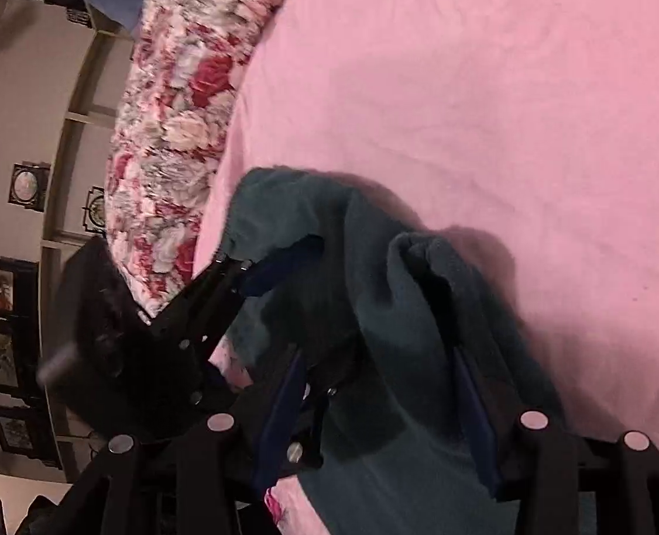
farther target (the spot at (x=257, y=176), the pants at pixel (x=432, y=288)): The spot at (x=257, y=176).
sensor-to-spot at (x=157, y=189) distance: 18 in.
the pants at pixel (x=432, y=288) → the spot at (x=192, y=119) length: 17 in.
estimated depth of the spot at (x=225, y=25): 16 in.
